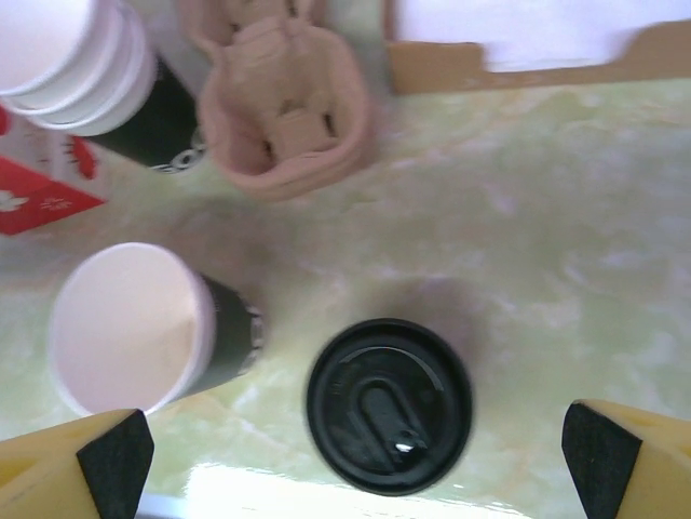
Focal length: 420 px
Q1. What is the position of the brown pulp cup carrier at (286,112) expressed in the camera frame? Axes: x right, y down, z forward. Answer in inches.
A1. [-1.8, -4.3, 12.2]

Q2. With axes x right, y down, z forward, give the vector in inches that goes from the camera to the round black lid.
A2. [0.8, 2.7, 8.2]

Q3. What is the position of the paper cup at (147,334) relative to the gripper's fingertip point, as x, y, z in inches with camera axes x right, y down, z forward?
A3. [-4.0, 0.0, 4.5]

